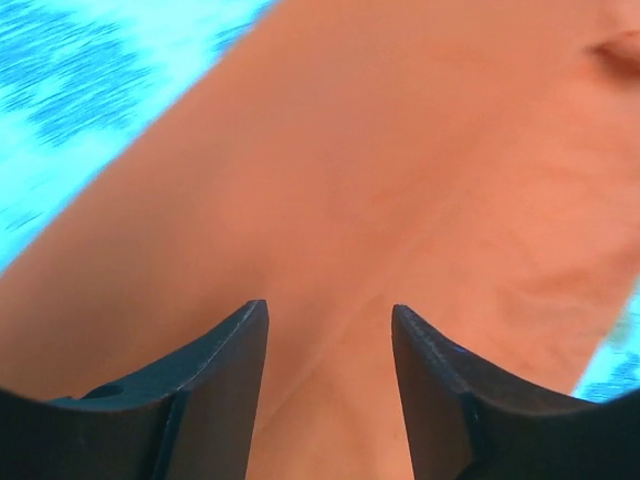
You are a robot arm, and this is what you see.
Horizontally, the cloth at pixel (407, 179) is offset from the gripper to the right.
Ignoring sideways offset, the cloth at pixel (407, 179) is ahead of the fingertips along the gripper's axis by 0.105 metres.
